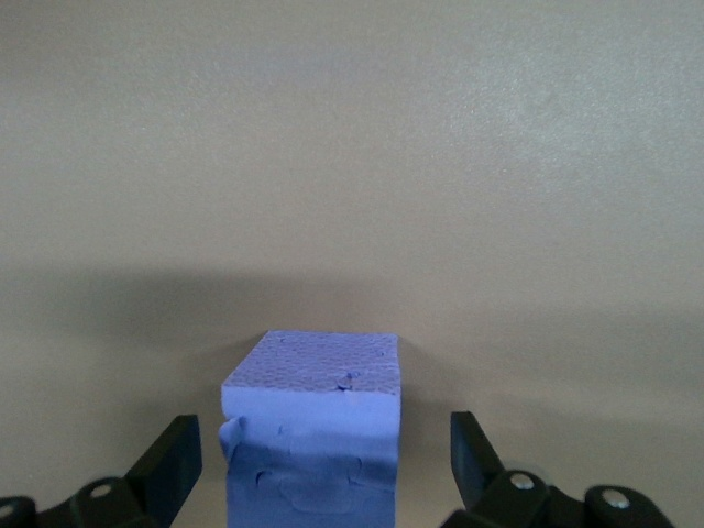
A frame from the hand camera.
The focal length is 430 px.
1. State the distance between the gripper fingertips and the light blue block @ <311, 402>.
4.2 cm
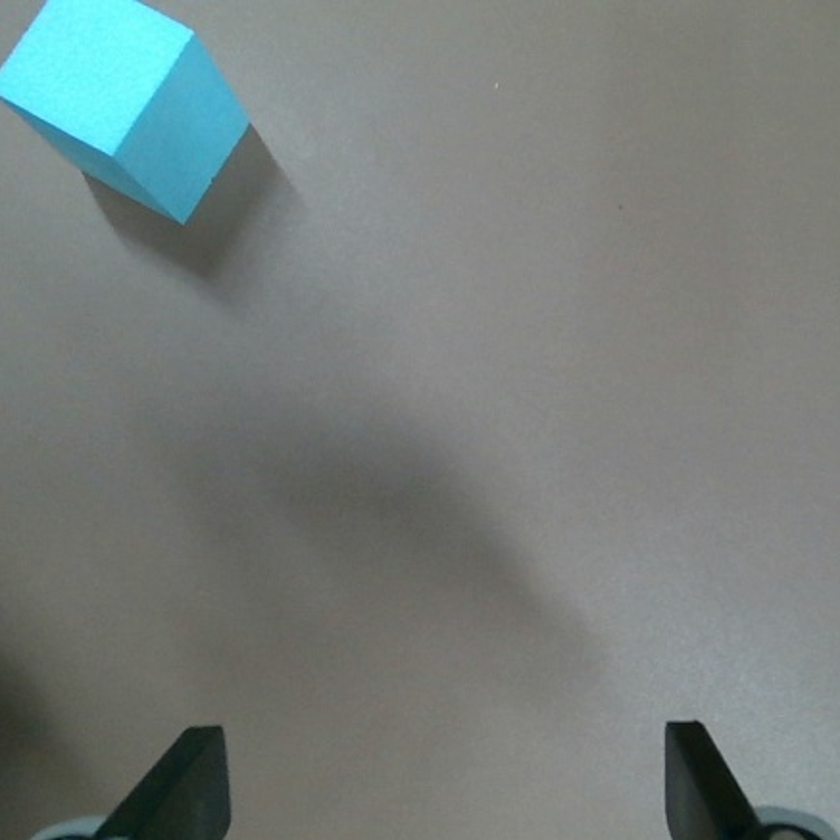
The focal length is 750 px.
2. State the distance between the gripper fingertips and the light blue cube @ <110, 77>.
27.5 cm
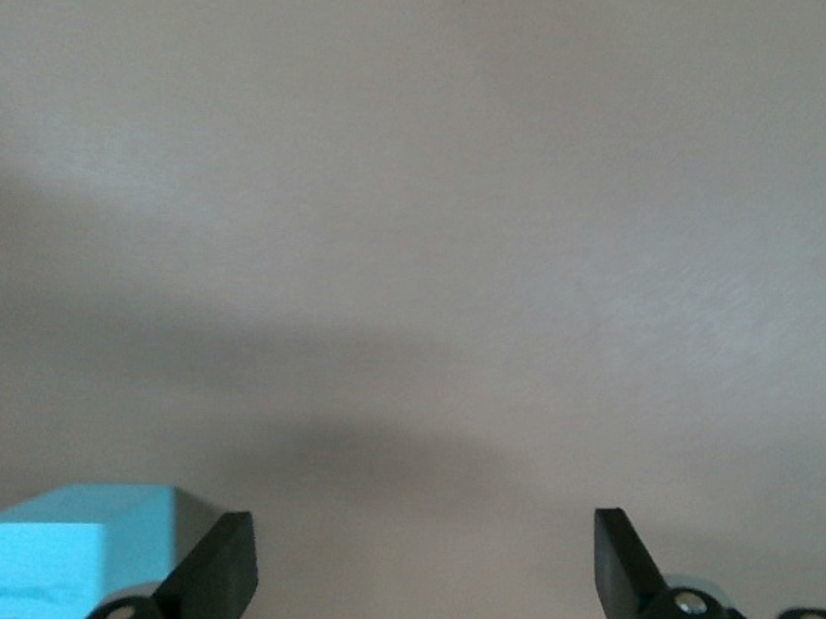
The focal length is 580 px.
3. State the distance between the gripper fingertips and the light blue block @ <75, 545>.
18.4 cm
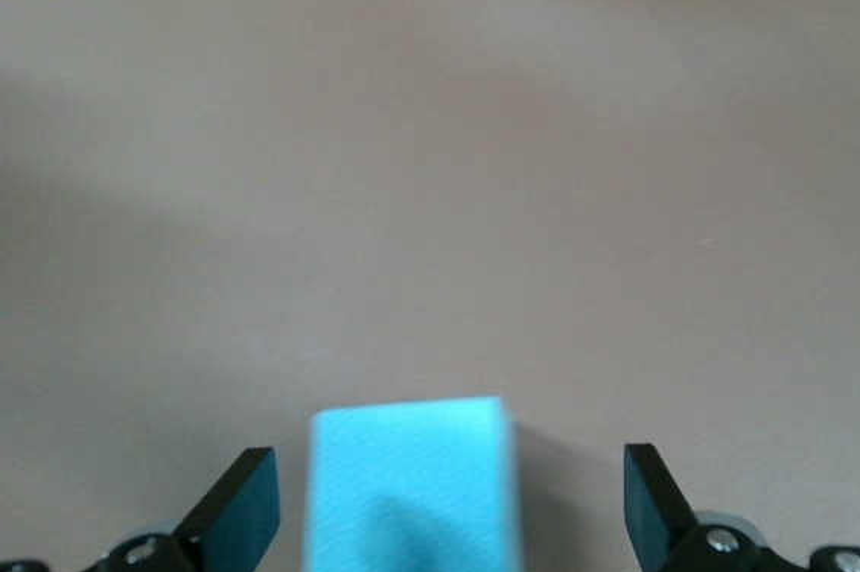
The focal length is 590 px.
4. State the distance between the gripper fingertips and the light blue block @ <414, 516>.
2.8 cm
